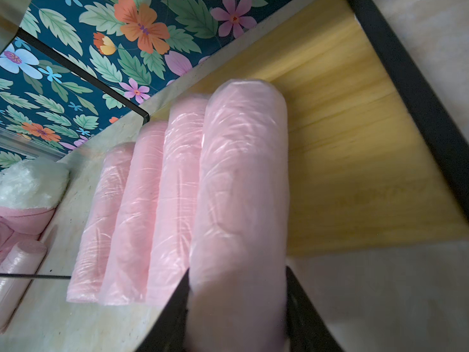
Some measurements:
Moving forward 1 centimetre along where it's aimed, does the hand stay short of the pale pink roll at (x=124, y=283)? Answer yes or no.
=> yes
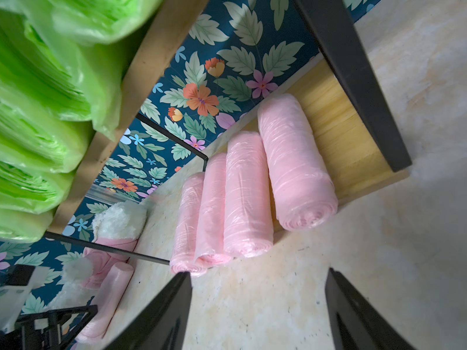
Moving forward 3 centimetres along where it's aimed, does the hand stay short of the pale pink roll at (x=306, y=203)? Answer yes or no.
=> yes
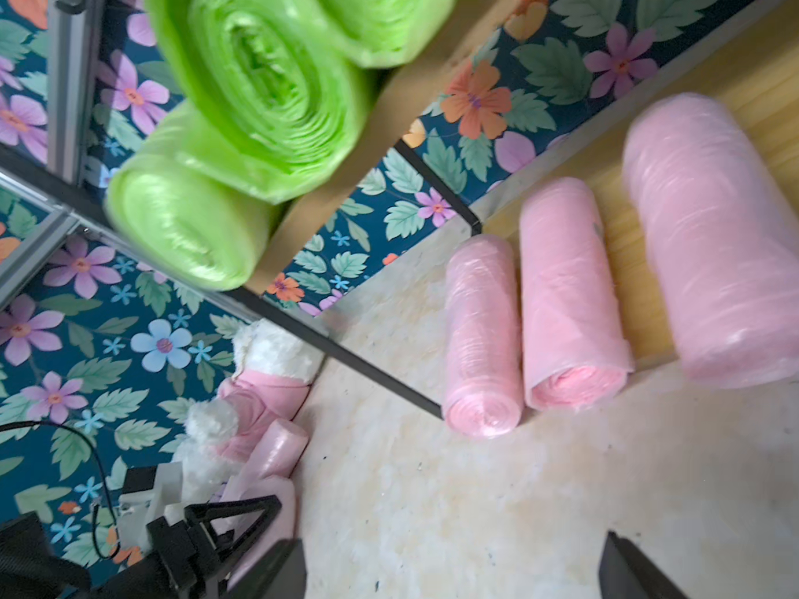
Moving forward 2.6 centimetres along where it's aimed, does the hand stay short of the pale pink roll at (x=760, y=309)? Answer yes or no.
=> yes
